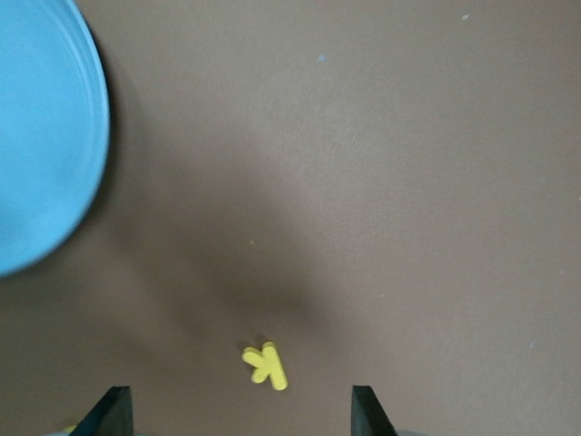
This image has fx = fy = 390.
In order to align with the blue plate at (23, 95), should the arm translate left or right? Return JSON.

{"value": "left"}

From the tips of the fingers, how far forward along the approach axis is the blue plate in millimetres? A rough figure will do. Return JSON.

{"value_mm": 77}

